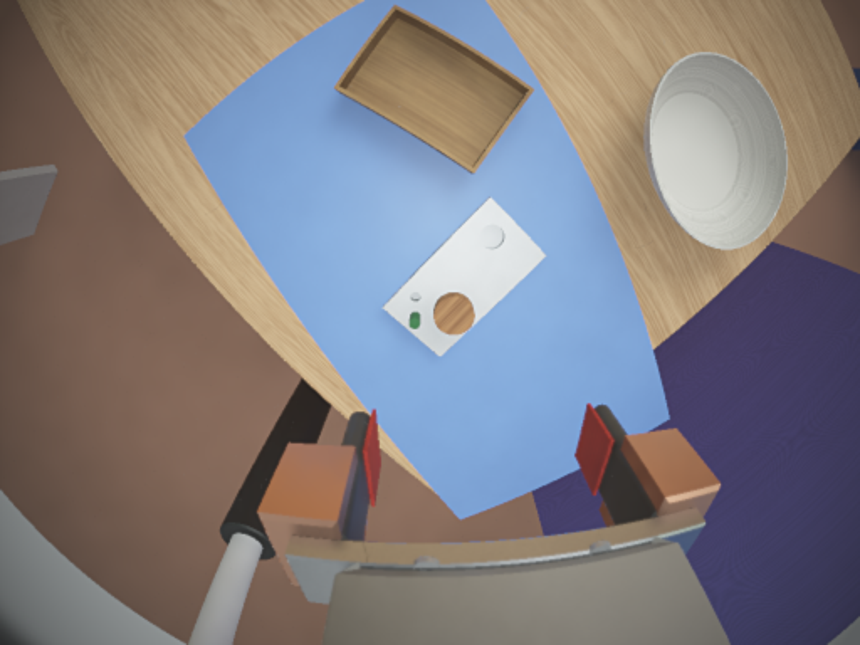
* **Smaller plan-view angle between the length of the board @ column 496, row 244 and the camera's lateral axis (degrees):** 47
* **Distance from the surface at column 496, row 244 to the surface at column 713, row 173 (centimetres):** 22.7
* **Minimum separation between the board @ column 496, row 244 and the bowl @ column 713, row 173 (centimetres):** 10.7
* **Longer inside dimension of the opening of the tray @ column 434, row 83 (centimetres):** 11.9
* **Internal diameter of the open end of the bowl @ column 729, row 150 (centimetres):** 16.5
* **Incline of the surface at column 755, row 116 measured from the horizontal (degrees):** 57
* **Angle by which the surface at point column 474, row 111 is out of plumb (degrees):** 90
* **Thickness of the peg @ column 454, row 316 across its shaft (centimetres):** 3.4
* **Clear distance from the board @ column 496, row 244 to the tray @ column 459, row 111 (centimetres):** 2.3
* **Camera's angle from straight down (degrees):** 22
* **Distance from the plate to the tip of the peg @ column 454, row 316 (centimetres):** 1.3
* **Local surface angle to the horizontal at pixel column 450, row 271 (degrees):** 0
